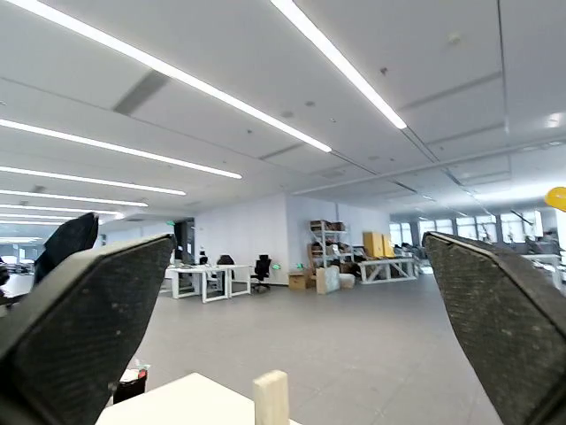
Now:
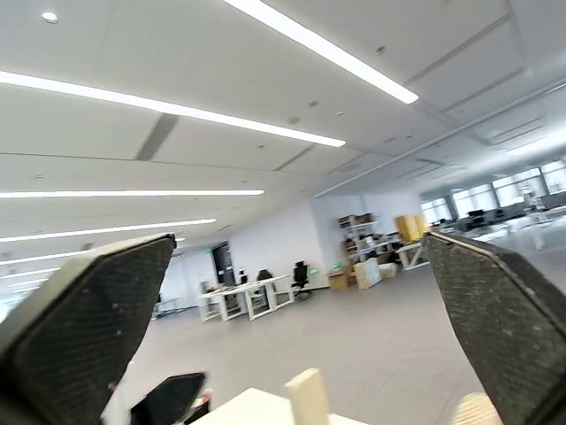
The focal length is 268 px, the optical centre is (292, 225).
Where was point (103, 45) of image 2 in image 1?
out of view
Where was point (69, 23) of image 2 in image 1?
out of view
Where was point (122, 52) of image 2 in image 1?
out of view
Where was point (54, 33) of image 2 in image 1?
out of view
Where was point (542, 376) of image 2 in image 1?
on the gripper
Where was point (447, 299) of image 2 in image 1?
on the gripper
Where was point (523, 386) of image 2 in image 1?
on the gripper
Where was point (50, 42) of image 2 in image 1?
out of view
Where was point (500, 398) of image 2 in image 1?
on the gripper
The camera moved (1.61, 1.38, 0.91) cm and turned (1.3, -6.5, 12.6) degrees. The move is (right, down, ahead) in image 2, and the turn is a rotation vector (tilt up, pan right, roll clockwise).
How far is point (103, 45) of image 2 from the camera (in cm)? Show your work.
In image 1: out of view, so can't triangulate
Depth ≈ 161.3 cm
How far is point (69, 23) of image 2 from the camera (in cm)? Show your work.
In image 1: out of view, so can't triangulate
Depth ≈ 144.6 cm
